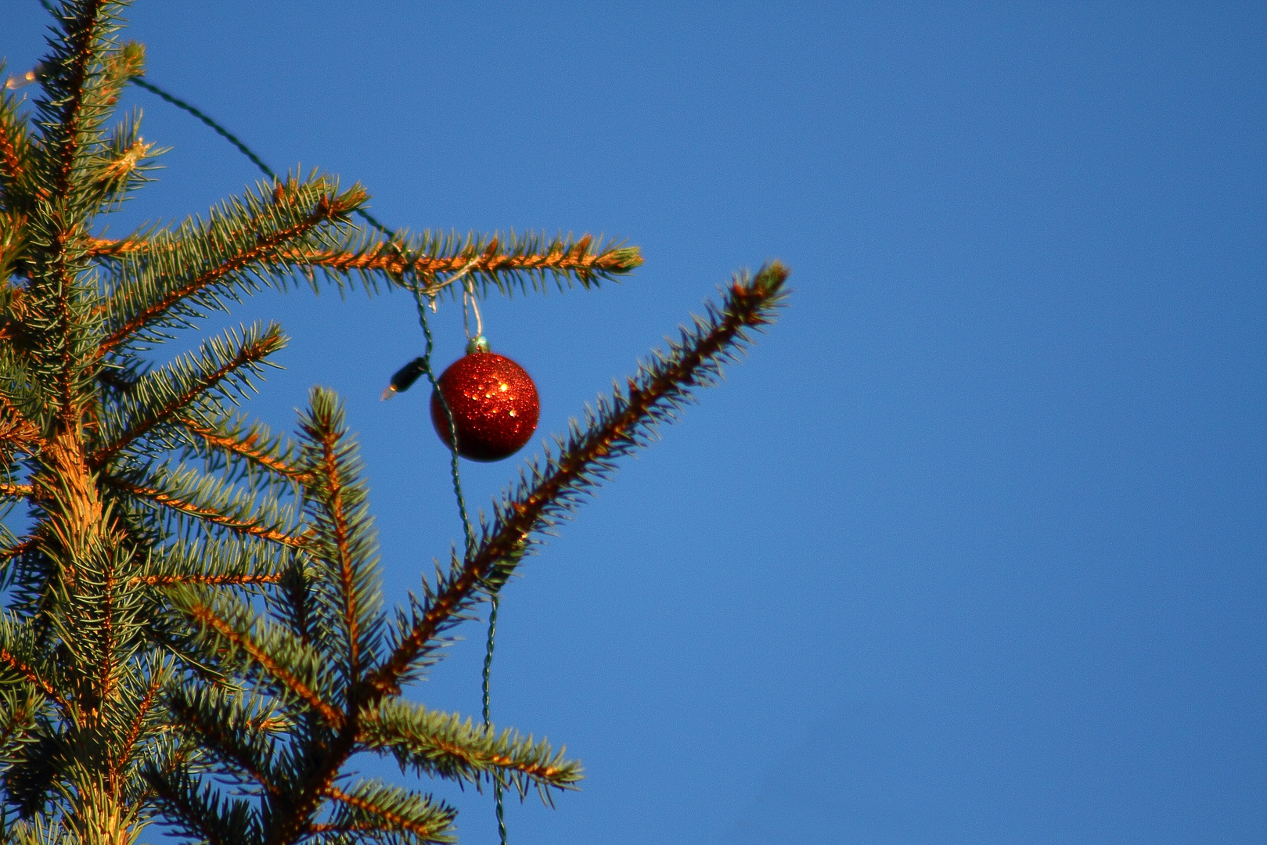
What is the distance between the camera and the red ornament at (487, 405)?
~87.5 cm.

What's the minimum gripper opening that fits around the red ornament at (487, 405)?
~6.0 cm.

